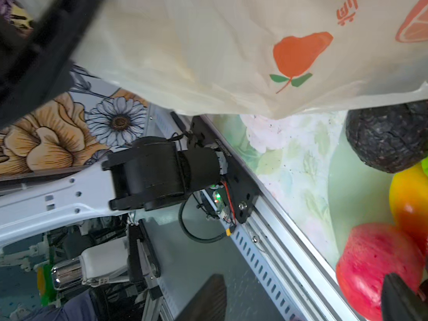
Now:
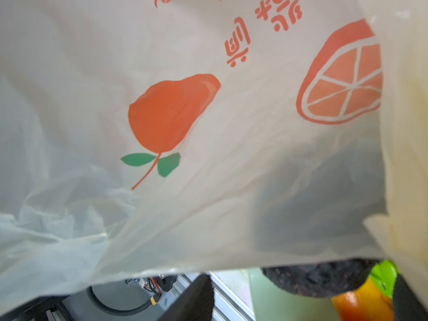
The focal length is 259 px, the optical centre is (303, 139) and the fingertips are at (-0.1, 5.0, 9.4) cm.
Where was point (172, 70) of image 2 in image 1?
[296, 29]
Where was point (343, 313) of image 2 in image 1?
[400, 214]
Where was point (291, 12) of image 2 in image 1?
out of view
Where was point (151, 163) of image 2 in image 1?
[286, 81]
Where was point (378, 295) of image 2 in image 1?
out of view
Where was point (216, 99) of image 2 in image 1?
[330, 46]
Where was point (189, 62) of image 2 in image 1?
[307, 26]
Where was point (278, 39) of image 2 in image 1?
[381, 2]
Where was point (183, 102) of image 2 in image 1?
[304, 50]
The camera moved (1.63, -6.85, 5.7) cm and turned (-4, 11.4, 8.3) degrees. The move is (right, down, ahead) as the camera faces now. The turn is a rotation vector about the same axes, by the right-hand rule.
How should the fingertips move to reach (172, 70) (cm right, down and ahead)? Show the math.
Match in image 1: (296, 29)
Lens distortion: small, but non-square pixels can throw off triangulation
Depth by eye: about 19.0 cm
Right of the camera: about -9.6 cm
Down from the camera: about -4.8 cm
From the fingertips = (right, down, depth) - fingertips = (-9.6, -4.8, 19.0) - (-0.1, 5.0, 9.4) = (-9.5, -9.8, 9.6) cm
Would the fingertips close on that exact spot? no
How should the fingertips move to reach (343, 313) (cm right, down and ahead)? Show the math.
Match in image 1: (400, 214)
Lens distortion: small
With the camera's turn undone = (400, 214) rotated by (4, -11.4, -8.3) degrees = (351, 181)
Shift in y = 181 - 313 = -132 px
Pixels from centre = 181 - 139 = 42 px
Depth = (focal length * move down - pixels from centre * move ahead) / shift = (259 * (-6.85) - 42 * 5.7) / (-132) = (-1774.15 - 239.4) / (-132) = -2013.55 / (-132) = 15.3 cm
Right of the camera: about 2.4 cm
Down from the camera: about 9.6 cm
From the fingertips = (right, down, depth) - fingertips = (2.4, 9.6, 15.3) - (-0.1, 5.0, 9.4) = (2.5, 4.6, 5.9) cm
Would the fingertips close on that exact spot? no
